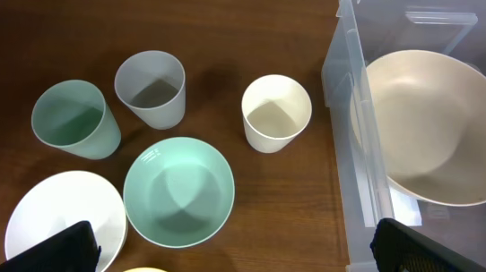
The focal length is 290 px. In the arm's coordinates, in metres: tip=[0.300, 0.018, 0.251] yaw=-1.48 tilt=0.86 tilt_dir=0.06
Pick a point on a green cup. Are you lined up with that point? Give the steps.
Green cup: at (74, 126)
Where the gripper would land if lowered straight down: (230, 252)
Offset right in the picture ≈ -0.199 m
Offset up in the picture ≈ 0.145 m
Picture right, in the arm's axes = (cos(yaw), sin(yaw)) = (cos(-1.48), sin(-1.48)) = (0.091, -0.996)
Picture up, in the arm's axes = (-sin(yaw), cos(yaw)) = (0.996, 0.091)
Move = offset right × picture right + offset up × picture up = -0.199 × (0.091, -0.996) + 0.145 × (0.996, 0.091) = (0.126, 0.211) m
Target = tip + move = (0.300, 0.018) + (0.126, 0.211) = (0.426, 0.229) m
Distance to move = √(0.126² + 0.211²) = 0.246 m
Lined up (within 0.02 m)? 0.246 ≥ 0.02, so no
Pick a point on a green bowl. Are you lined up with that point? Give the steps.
Green bowl: at (178, 184)
Where the gripper would land if lowered straight down: (230, 252)
Offset right in the picture ≈ -0.065 m
Offset up in the picture ≈ 0.078 m
Picture right, in the arm's axes = (cos(yaw), sin(yaw)) = (cos(-1.48), sin(-1.48)) = (0.091, -0.996)
Picture up, in the arm's axes = (-sin(yaw), cos(yaw)) = (0.996, 0.091)
Move = offset right × picture right + offset up × picture up = -0.065 × (0.091, -0.996) + 0.078 × (0.996, 0.091) = (0.072, 0.072) m
Target = tip + move = (0.300, 0.018) + (0.072, 0.072) = (0.372, 0.090) m
Distance to move = √(0.072² + 0.072²) = 0.102 m
Lined up (within 0.02 m)? 0.102 ≥ 0.02, so no
